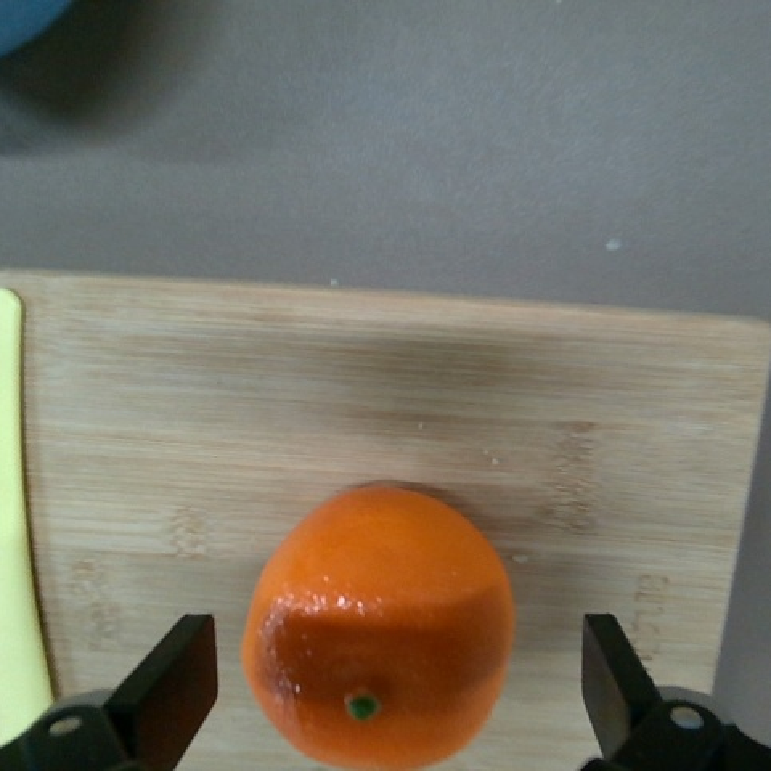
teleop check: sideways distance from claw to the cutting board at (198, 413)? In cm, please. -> 7 centimeters left
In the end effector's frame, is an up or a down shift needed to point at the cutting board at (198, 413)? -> Up
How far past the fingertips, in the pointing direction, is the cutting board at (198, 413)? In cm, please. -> 3 centimeters
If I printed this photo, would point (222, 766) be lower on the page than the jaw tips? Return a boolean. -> True
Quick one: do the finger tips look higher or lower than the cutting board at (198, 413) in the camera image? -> Lower
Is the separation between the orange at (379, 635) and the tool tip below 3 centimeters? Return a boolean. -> True
